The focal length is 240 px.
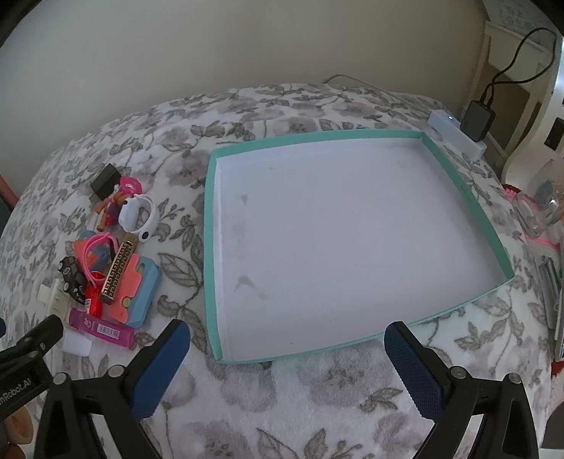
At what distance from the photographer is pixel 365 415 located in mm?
129

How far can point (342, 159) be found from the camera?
0.913 ft

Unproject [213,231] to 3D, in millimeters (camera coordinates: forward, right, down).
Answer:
(209, -62, 1)

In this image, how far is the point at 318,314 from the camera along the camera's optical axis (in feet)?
0.58

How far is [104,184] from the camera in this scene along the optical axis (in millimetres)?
280

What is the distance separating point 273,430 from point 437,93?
0.70 meters

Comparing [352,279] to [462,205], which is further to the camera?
[462,205]

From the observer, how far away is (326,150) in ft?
0.94

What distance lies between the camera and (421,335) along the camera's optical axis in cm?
16.0

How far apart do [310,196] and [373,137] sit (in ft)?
0.42

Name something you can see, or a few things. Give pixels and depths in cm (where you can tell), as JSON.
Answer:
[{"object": "glass cup", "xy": [540, 212]}, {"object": "white power strip", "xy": [456, 134], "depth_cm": 29.6}, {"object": "empty teal tray", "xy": [468, 197], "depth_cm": 21.6}]

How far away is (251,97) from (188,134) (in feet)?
0.48

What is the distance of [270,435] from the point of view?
12.5 cm

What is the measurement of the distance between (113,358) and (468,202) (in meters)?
0.43

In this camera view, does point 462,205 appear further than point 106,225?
No

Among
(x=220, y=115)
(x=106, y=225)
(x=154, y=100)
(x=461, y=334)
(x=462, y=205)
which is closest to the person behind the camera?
(x=461, y=334)

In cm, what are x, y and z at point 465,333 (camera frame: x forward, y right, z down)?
(15.2, 17.2, 9.2)

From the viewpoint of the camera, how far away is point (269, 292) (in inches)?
7.56
